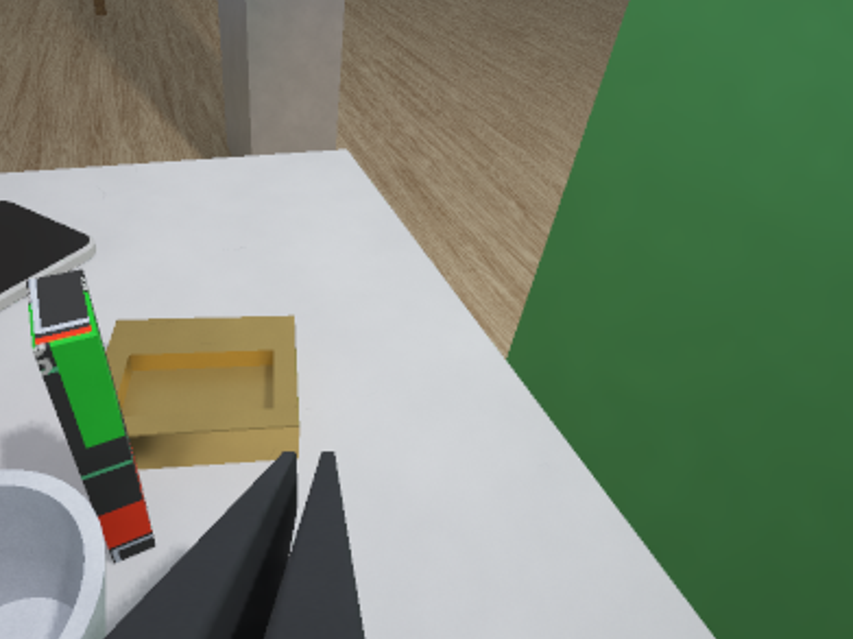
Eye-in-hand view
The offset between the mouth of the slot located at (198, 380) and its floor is 1 centimeter.
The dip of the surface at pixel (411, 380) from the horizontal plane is 0 degrees.
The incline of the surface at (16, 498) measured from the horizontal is 80 degrees.
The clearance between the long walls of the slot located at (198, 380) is 3 centimeters.
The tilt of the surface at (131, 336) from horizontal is 0 degrees.
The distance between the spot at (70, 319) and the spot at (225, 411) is 9 centimeters.
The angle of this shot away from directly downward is 49 degrees.
